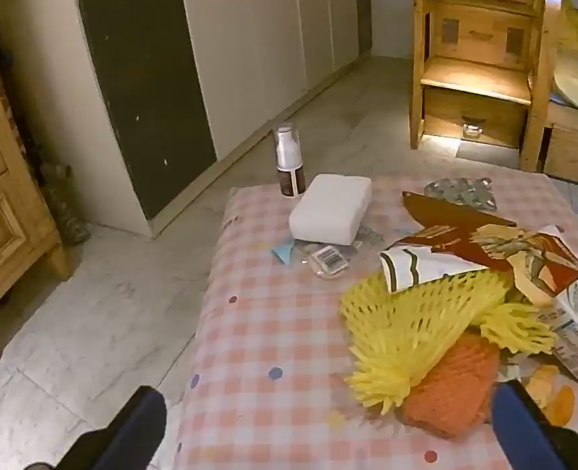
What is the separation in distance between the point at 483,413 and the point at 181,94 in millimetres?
1191

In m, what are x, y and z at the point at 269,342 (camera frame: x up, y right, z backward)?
(-0.093, -0.018, -0.344)

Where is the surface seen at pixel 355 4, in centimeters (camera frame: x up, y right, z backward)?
(142.6, 37.0, -218.1)

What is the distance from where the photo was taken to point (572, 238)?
39.4 cm

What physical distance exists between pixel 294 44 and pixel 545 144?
45.17 inches

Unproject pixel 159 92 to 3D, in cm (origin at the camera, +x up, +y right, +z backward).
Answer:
(42.4, -38.3, -110.3)

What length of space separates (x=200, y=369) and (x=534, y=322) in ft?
0.916

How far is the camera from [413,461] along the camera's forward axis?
0.786 feet

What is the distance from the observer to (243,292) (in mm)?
398

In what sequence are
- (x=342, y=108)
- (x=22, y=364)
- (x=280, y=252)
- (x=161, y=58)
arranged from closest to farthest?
(x=280, y=252) < (x=22, y=364) < (x=161, y=58) < (x=342, y=108)

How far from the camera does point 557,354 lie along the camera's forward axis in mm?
256

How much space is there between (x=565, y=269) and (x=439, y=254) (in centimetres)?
10.1

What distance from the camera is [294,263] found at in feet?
1.376

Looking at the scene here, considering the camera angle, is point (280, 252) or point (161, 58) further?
point (161, 58)

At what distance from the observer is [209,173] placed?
141.3 centimetres

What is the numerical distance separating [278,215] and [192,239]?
75.6 cm

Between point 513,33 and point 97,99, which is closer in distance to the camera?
point 97,99

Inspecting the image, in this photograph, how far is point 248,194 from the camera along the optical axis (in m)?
0.551

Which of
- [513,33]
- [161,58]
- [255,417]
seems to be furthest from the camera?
[513,33]

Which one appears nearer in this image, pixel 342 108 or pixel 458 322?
pixel 458 322

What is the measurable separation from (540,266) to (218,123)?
4.214 feet

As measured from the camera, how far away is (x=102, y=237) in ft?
4.243

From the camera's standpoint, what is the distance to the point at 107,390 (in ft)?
2.649
